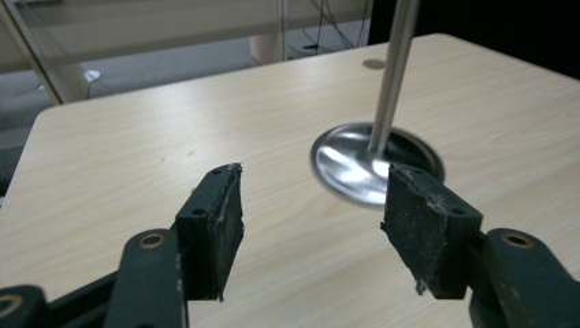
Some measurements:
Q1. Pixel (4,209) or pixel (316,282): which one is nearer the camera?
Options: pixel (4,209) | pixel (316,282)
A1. pixel (316,282)

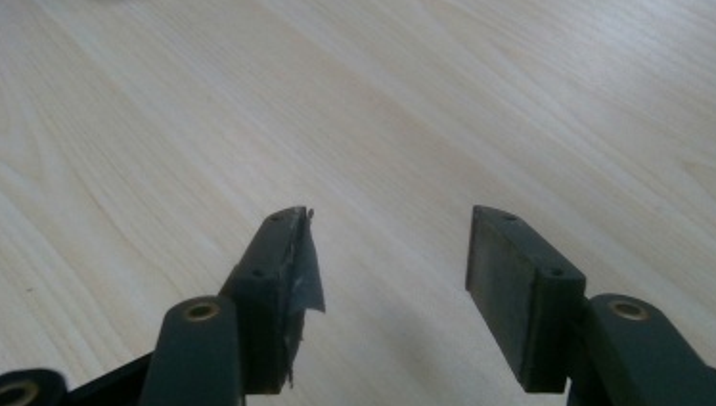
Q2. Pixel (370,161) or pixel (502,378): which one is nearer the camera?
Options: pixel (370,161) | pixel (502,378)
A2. pixel (502,378)

